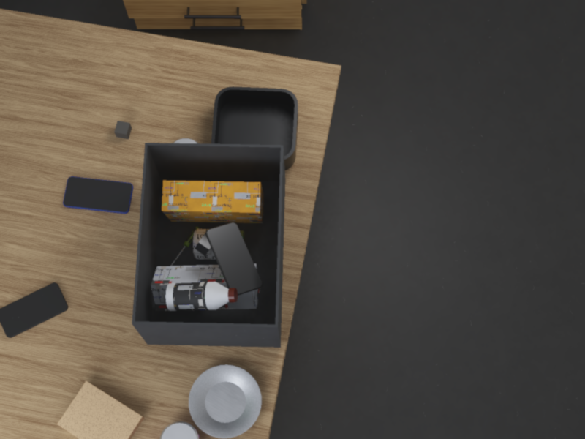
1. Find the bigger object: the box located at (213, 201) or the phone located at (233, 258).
box
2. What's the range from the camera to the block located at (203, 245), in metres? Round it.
2.3
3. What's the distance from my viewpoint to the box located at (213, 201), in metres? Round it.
2.3
